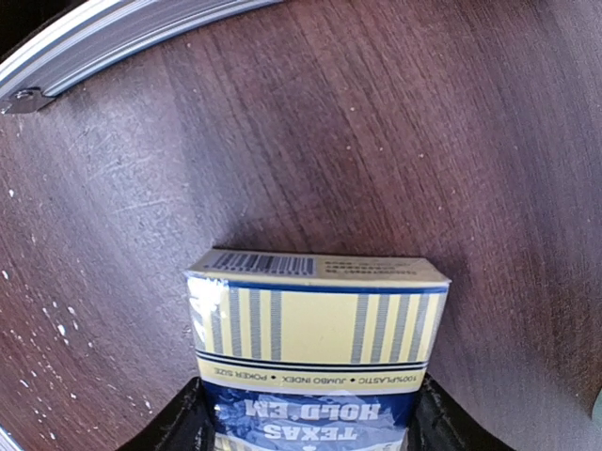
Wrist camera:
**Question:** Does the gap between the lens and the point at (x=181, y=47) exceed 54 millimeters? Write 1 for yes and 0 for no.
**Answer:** 1

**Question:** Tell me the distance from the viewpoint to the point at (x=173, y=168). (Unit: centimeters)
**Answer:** About 9 centimeters from the camera.

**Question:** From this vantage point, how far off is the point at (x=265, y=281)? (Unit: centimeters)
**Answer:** That's 7 centimeters.

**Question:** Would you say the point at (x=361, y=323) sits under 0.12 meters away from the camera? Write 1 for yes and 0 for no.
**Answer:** 1

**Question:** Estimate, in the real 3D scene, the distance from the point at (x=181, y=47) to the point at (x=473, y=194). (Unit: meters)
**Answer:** It's about 0.10 meters.

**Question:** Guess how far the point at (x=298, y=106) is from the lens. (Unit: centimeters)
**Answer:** Looks like 8 centimeters.

